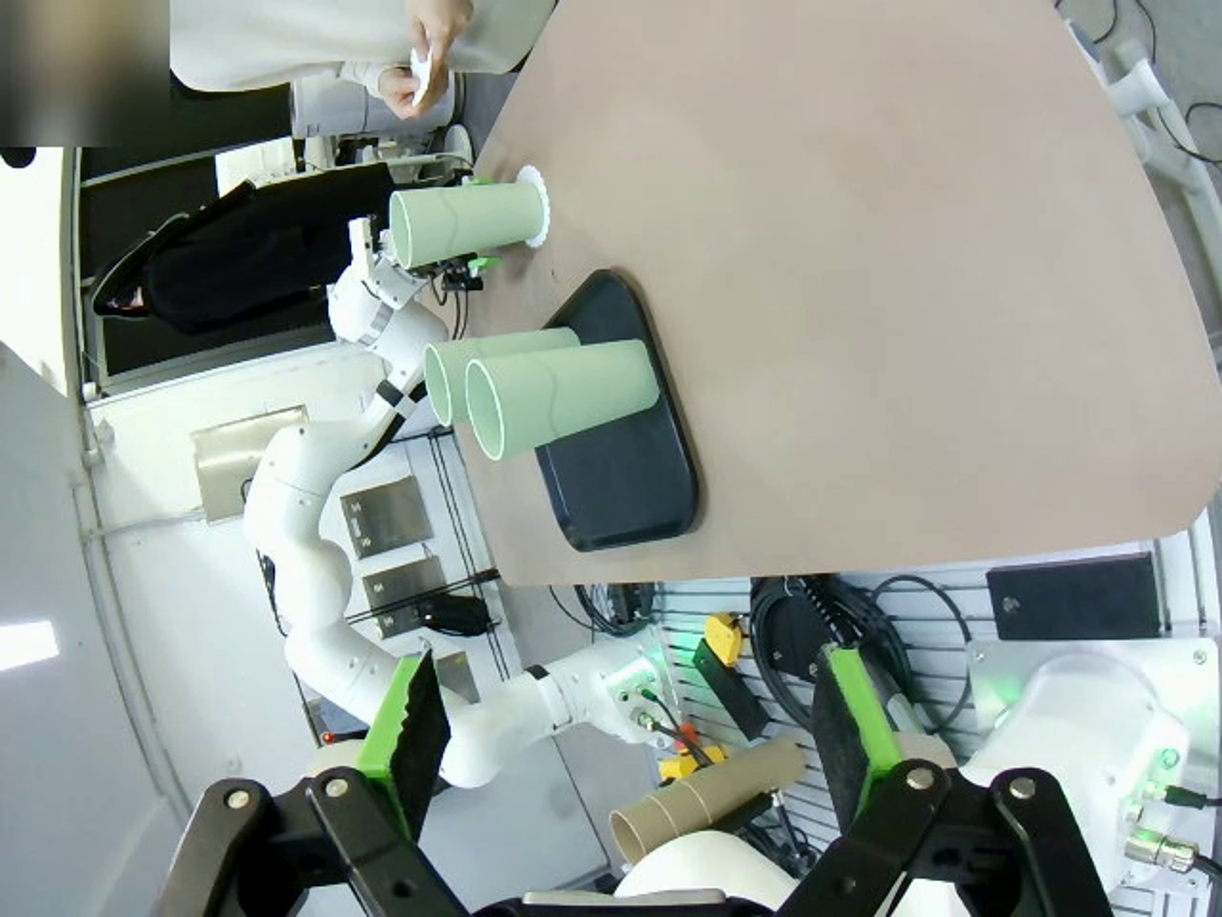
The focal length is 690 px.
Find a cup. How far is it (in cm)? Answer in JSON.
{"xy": [527, 400], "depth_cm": 54.6}
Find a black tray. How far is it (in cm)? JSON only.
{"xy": [621, 476], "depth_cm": 73.2}
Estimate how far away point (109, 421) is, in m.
3.61
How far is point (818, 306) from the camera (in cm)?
43.1
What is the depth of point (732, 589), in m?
0.90
